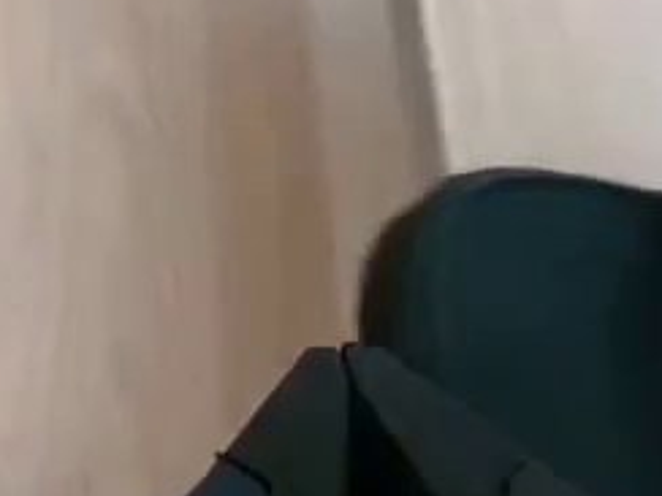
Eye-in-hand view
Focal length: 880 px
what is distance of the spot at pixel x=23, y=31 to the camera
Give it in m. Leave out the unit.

0.313

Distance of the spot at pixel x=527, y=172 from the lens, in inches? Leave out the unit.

6.2

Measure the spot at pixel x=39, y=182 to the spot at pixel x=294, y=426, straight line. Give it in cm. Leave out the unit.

24.1

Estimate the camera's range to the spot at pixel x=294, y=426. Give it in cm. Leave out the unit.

8.0

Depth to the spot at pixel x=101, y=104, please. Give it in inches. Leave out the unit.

12.5

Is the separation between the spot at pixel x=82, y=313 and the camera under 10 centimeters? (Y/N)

N

